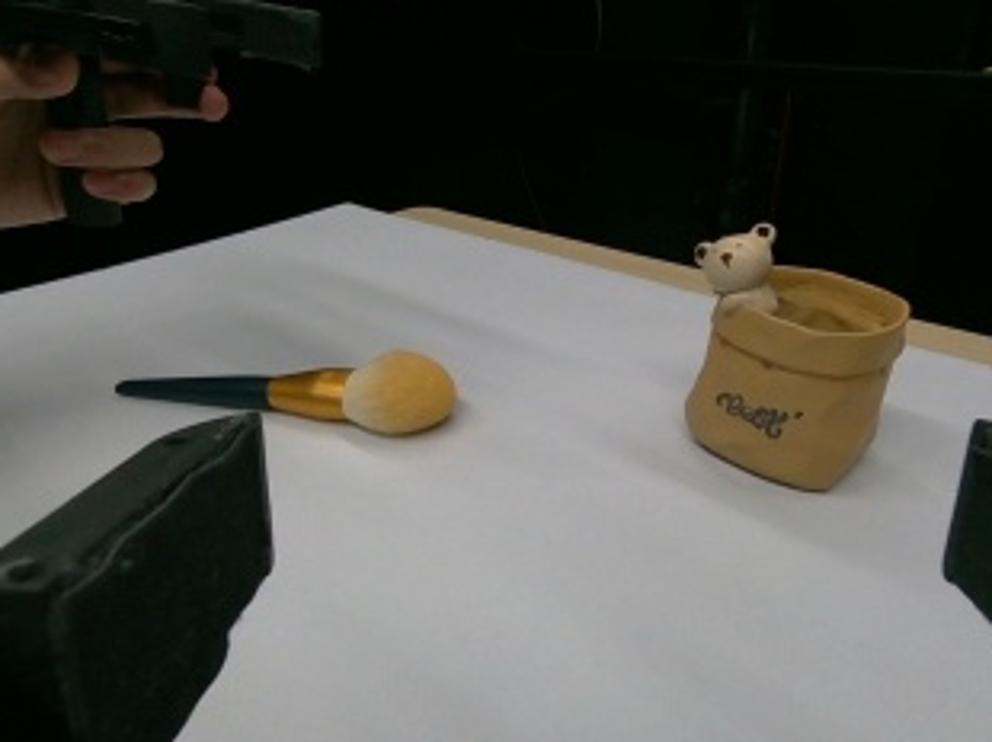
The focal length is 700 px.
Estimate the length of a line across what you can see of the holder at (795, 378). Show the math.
Real span ~ 9.8 cm
Opposite edges: (743, 468), (809, 271)
Span in pixels = sqrt((809 - 743)**2 + (468 - 271)**2) = 208 px
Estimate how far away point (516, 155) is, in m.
1.55
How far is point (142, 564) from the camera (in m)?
0.06
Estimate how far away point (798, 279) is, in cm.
32.4
